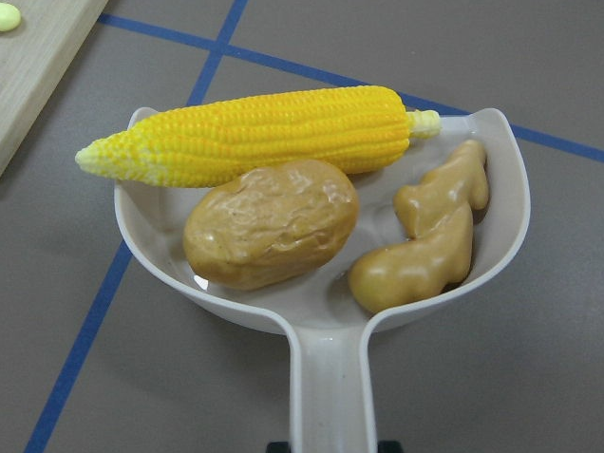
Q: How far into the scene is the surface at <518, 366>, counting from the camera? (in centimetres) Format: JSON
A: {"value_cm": 25.7}
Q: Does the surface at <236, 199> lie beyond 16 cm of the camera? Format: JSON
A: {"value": true}
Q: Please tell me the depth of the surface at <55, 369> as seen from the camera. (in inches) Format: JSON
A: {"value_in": 9.8}
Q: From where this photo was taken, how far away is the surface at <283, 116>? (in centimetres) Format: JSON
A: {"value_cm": 22.3}
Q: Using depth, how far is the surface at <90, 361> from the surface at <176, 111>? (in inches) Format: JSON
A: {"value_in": 5.9}
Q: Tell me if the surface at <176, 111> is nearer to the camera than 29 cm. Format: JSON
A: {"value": true}
